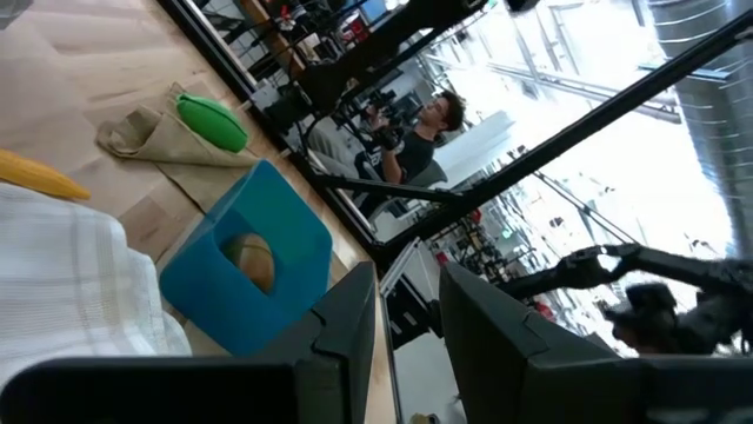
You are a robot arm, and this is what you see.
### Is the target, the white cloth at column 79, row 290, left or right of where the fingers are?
left

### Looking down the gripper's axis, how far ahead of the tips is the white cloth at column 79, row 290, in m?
about 0.080 metres

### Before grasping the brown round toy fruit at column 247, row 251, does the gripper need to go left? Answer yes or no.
yes

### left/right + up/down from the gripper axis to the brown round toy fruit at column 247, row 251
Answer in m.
0.126 metres to the left, 0.088 metres down

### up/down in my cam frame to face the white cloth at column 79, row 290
down

